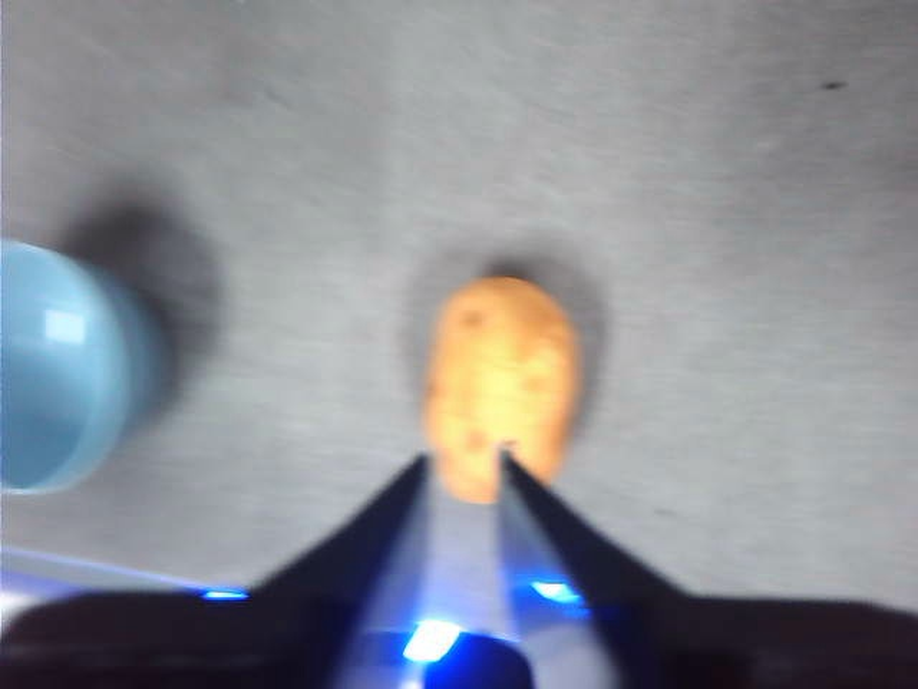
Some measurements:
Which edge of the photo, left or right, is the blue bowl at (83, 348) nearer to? left
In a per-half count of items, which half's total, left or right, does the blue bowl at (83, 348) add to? left
